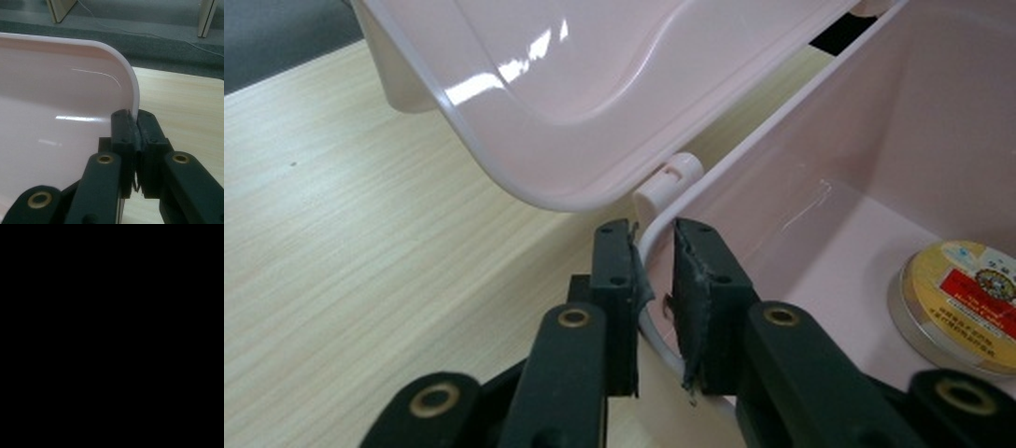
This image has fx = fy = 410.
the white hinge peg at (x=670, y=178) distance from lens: 4.0 inches
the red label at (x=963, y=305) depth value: 7.5 inches
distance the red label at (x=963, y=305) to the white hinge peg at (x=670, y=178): 7.1 inches
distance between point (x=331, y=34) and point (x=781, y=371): 72.1 inches
